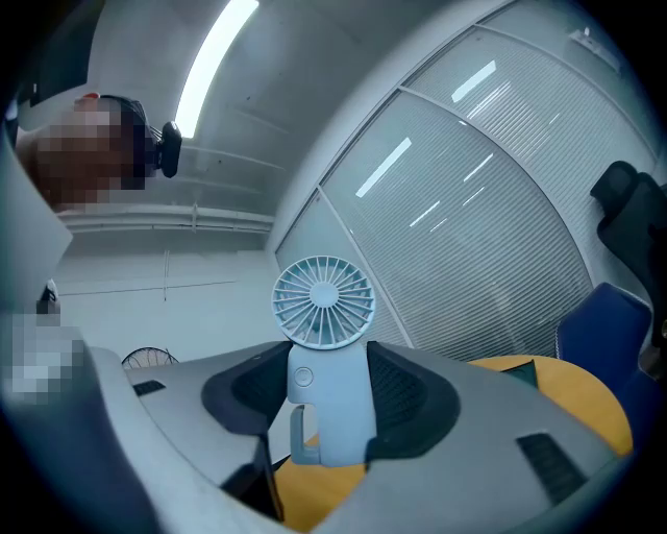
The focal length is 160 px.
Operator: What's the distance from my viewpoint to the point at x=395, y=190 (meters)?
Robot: It's about 0.939 m away.
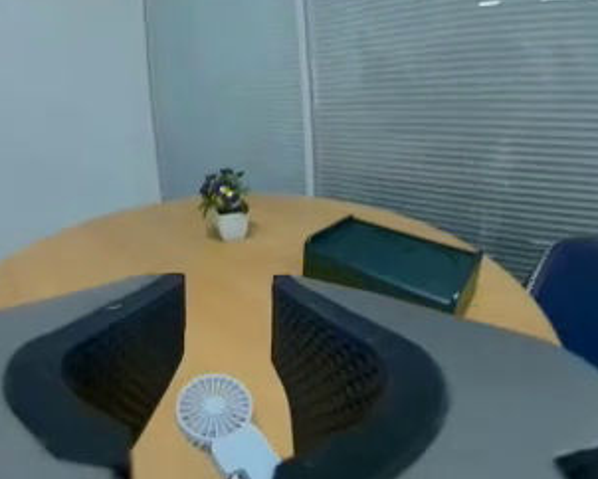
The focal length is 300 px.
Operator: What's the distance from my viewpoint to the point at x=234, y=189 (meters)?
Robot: It's about 0.624 m away.
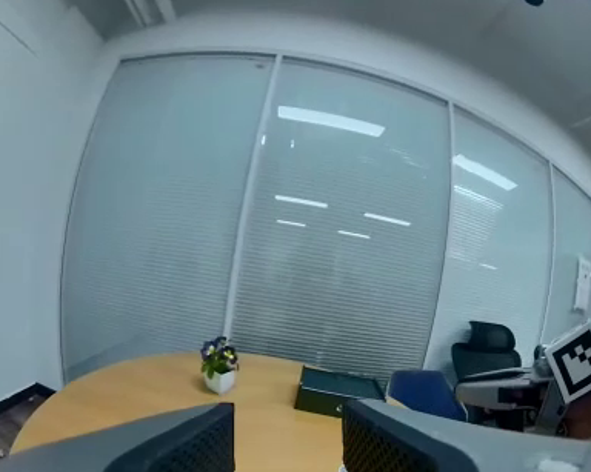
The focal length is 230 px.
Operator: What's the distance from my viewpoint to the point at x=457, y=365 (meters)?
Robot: It's about 0.966 m away.
